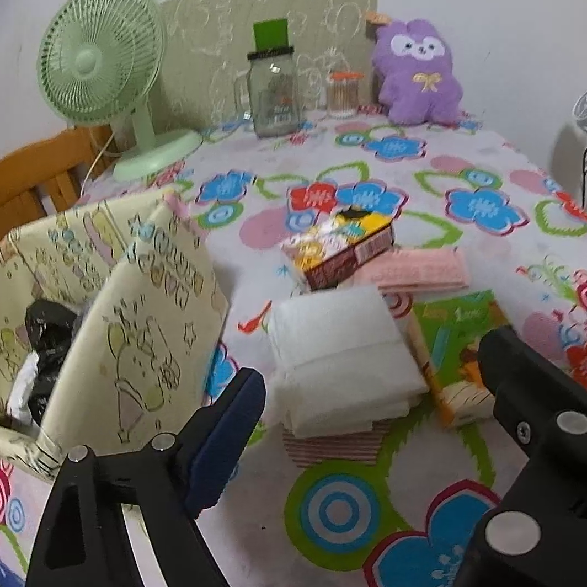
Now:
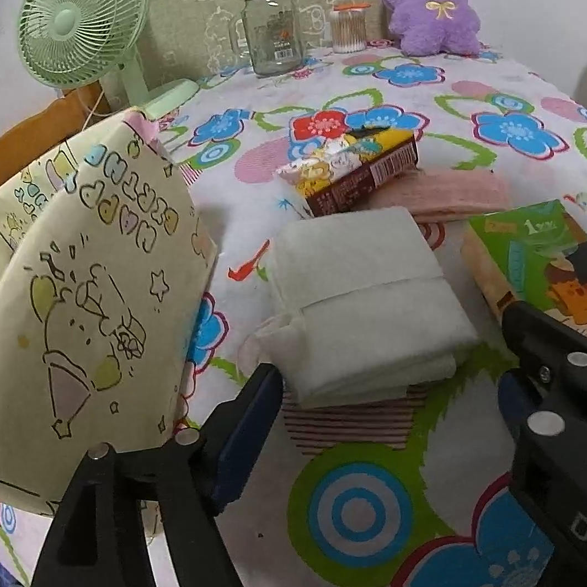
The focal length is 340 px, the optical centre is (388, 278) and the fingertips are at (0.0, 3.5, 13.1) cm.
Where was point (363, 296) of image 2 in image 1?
[341, 357]
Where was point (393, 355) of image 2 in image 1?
[361, 399]
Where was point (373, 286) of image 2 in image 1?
[348, 350]
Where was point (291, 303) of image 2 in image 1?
[287, 362]
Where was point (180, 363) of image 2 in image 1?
[201, 394]
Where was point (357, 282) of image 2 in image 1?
[337, 347]
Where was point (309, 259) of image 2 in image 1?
[302, 328]
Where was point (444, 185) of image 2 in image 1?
[414, 262]
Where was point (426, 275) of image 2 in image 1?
[388, 342]
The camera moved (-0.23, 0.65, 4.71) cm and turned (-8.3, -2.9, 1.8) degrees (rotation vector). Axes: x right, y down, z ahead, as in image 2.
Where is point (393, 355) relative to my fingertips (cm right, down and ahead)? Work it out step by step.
Match in image 1: (361, 399)
Lens distortion: too large to triangulate
Estimated depth ≈ 11.1 cm
Right of the camera = (x − centre x) × depth ÷ focal length = (393 − 388) × 11.1 ÷ 340 = 0.2 cm
Down from the camera = (y − centre y) × depth ÷ focal length = (355 − 278) × 11.1 ÷ 340 = 2.5 cm
From the fingertips = (right, down, depth) − fingertips = (0.2, 2.5, 11.1) − (0.0, 3.5, 13.1) = (0.2, -1.0, -2.0) cm
Is that point where the fingertips would close? maybe
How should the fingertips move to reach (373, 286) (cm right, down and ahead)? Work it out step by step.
Match in image 1: (348, 350)
Lens distortion: too large to triangulate
Estimated depth ≈ 12.6 cm
Right of the camera = (x − centre x) × depth ÷ focal length = (373 − 388) × 12.6 ÷ 340 = -0.6 cm
Down from the camera = (y − centre y) × depth ÷ focal length = (286 − 278) × 12.6 ÷ 340 = 0.3 cm
From the fingertips = (right, down, depth) − fingertips = (-0.6, 0.3, 12.6) − (0.0, 3.5, 13.1) = (-0.6, -3.2, -0.5) cm
Is that point where the fingertips would close? no
